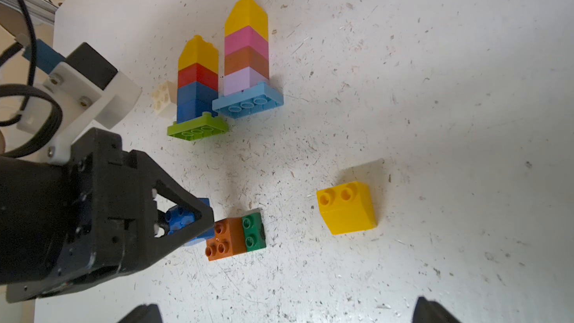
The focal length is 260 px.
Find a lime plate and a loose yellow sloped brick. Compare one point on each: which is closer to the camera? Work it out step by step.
Lime plate: pixel (198, 131), depth: about 29.3 cm
Loose yellow sloped brick: pixel (346, 208), depth: about 18.2 cm
Compare the depths: 18.2 < 29.3
Closer to the camera: loose yellow sloped brick
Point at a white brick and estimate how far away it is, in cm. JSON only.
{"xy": [163, 98], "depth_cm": 32.8}
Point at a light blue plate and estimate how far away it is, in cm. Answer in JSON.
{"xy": [248, 105], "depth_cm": 25.5}
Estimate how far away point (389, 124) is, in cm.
20.2
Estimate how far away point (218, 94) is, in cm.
30.1
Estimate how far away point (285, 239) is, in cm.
23.9
